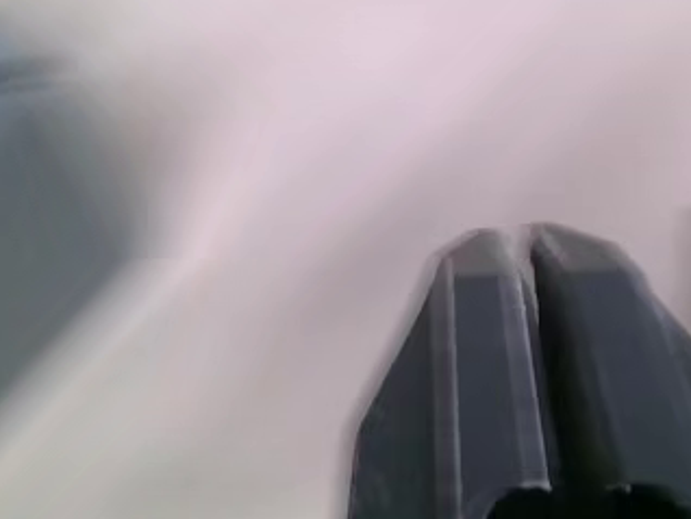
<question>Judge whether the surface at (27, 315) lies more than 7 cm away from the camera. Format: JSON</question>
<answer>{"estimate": true}</answer>
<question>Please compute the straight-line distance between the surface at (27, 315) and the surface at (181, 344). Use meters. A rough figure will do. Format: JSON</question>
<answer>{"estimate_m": 0.03}</answer>
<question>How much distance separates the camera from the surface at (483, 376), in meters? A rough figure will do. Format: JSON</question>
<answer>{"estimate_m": 0.07}</answer>
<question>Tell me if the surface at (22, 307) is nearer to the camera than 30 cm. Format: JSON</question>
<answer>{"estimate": true}</answer>
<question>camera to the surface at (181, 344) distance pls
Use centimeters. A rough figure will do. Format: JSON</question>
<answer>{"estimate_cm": 16}</answer>
